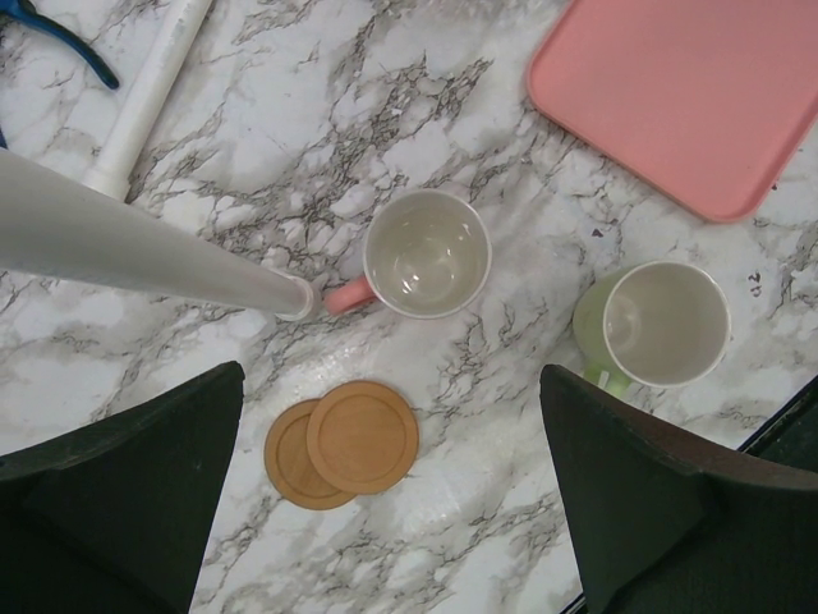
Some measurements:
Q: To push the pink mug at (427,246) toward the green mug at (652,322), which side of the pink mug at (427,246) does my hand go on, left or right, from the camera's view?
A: left
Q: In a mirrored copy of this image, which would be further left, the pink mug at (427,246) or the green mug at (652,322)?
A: the green mug
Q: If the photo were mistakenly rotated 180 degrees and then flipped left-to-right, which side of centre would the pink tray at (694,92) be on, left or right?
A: right
